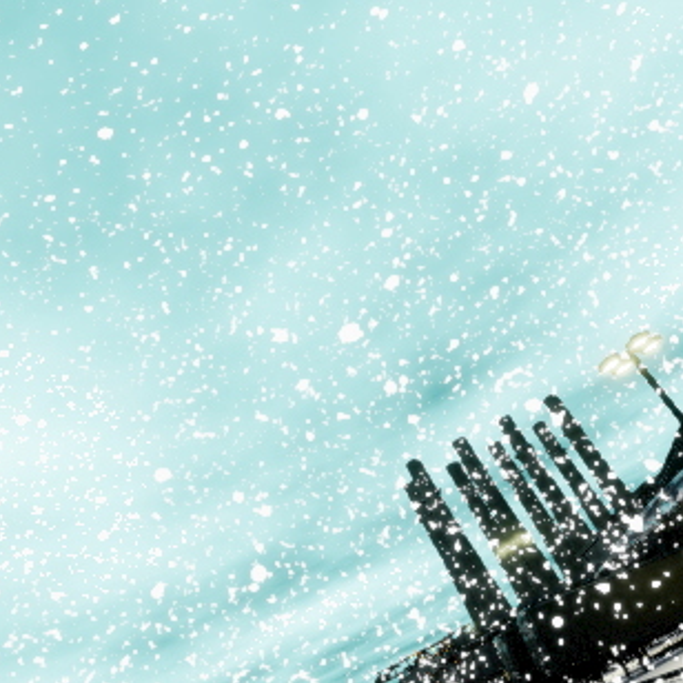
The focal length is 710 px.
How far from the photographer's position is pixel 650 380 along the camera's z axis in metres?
25.3

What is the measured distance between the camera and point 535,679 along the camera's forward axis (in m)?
31.6

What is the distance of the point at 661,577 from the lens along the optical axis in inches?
1147

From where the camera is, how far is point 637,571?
96.2 feet

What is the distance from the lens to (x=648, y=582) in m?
29.1
